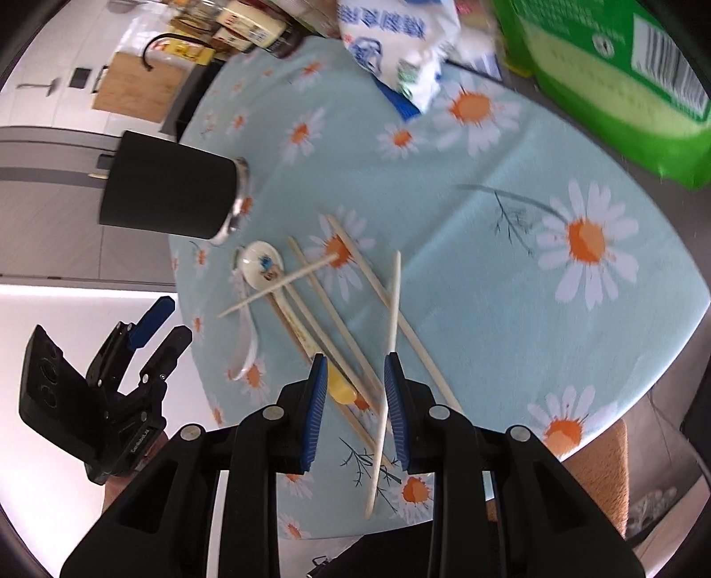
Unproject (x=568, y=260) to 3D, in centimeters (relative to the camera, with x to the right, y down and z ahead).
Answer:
(10.5, -1.7, 10.2)

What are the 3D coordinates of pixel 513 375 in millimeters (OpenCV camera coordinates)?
(82, 41, 117)

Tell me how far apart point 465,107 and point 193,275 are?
0.410m

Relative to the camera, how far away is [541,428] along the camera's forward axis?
0.103 meters

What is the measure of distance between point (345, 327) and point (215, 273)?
221mm

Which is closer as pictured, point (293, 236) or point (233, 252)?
point (293, 236)

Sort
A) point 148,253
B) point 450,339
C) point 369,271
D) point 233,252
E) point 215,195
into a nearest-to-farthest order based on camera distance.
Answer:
point 450,339 → point 369,271 → point 215,195 → point 233,252 → point 148,253

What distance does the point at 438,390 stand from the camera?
0.141 meters

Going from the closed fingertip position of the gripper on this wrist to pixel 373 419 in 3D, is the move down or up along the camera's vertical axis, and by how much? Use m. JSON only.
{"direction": "down", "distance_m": 0.045}

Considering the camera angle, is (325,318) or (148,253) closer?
(325,318)

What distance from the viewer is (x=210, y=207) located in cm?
26.3

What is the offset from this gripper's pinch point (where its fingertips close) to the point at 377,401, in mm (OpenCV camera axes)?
(15, 31, 36)

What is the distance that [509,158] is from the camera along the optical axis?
11.9 cm

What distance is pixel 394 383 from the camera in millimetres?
97

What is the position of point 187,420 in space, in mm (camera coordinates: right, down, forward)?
(-897, 680, 1169)

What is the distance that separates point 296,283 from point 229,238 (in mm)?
142

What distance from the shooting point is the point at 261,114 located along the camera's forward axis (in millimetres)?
282

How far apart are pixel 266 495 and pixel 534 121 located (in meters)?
0.199

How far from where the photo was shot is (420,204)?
0.153 metres

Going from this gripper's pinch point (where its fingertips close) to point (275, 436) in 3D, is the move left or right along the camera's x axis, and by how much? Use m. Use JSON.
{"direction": "left", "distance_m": 0.024}

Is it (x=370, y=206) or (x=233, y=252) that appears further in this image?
(x=233, y=252)

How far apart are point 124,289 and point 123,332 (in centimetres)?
161.2

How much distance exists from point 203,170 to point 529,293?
0.309 m

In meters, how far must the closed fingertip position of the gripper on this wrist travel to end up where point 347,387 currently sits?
0.051

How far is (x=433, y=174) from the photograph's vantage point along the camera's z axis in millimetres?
147

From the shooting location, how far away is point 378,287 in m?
0.169

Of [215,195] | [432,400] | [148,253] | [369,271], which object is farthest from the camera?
[148,253]
